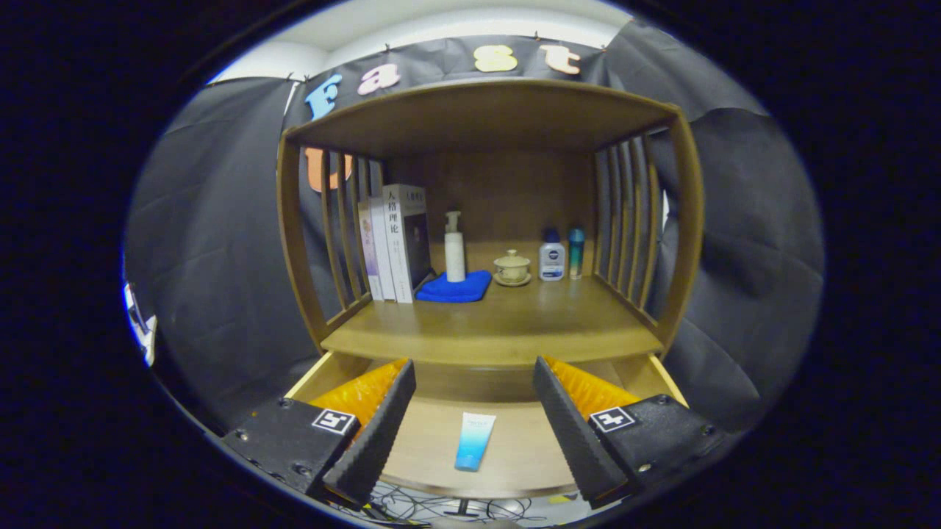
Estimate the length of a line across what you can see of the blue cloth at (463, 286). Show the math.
Actual span ≈ 14.3 cm
Edges: (421, 288), (488, 285)
Span in the image = √((488 − 421)² + (288 − 285)²) = 67 px
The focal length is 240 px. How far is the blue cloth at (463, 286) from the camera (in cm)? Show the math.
Depth = focal length × actual span ÷ span in the image = 240 × 14.3 ÷ 67 = 51.2 cm
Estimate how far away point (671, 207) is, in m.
0.681
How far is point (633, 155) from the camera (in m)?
0.292
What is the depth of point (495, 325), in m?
0.368
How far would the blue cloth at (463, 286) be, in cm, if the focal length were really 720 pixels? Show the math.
Depth = focal length × actual span ÷ span in the image = 720 × 14.3 ÷ 67 = 153.7 cm
